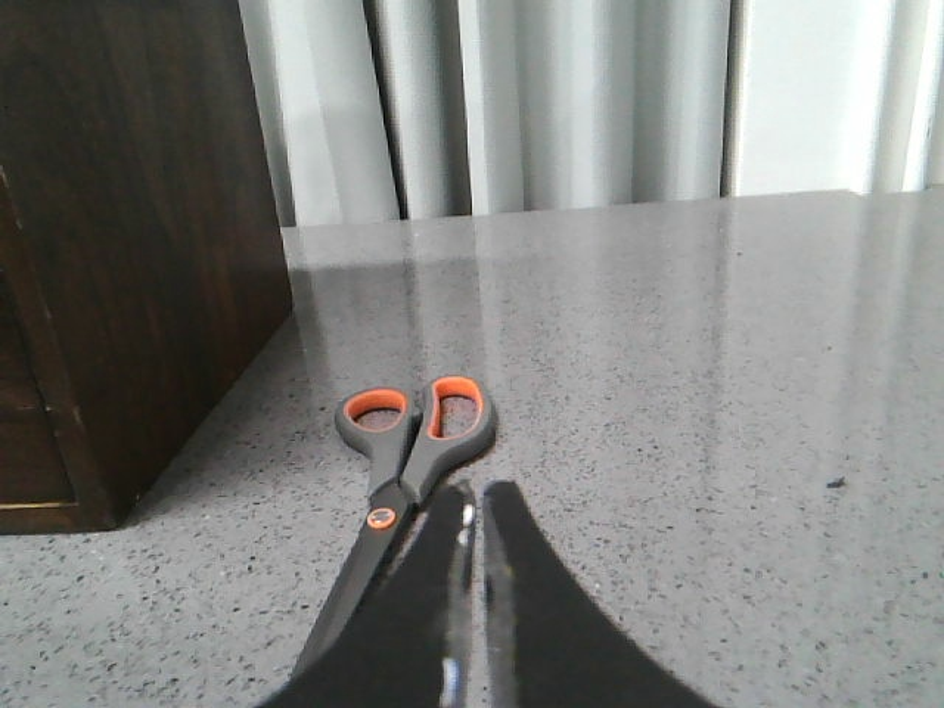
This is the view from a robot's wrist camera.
Sideways move to line up with the scissors located at column 410, row 450, please. (Unit: centimetres) Return JSON. Count right as positive. -> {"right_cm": -2.8}
By how much should the gripper move forward to bring its tips level with the scissors located at column 410, row 450 in centimetres? Return JSON. -> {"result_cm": 19.1}
